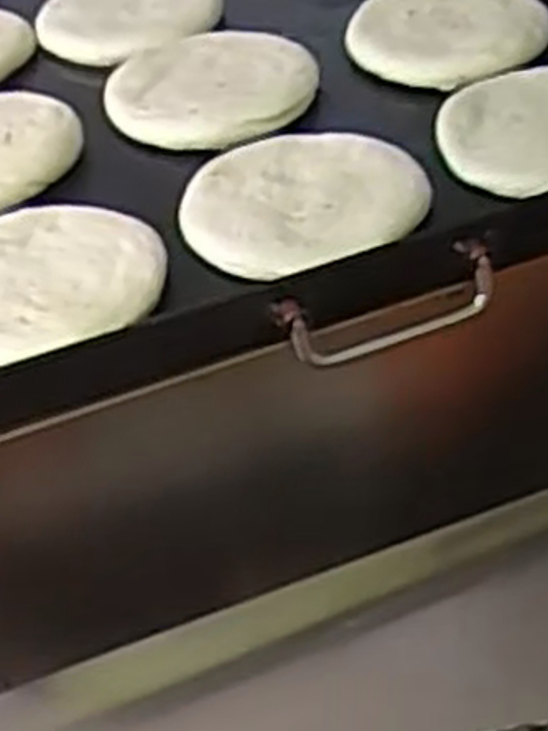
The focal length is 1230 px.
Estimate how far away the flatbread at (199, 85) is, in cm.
77.5
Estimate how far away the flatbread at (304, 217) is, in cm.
66.5
